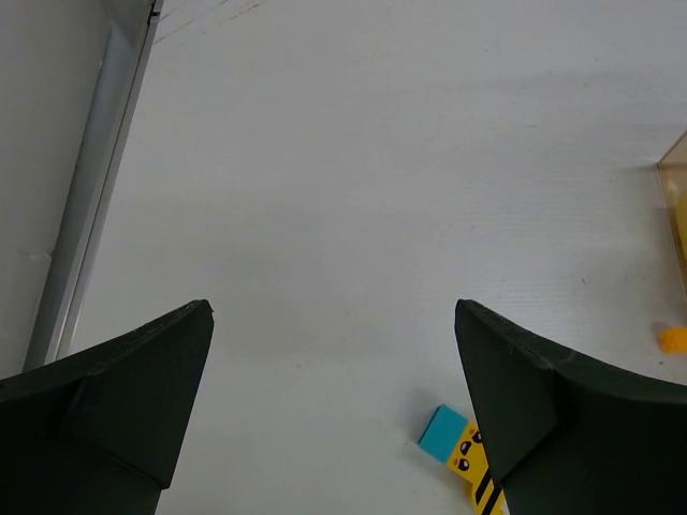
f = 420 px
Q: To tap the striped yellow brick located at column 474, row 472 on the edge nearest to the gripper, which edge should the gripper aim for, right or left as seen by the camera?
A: Left
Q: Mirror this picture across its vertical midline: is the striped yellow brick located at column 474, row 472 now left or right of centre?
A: Left
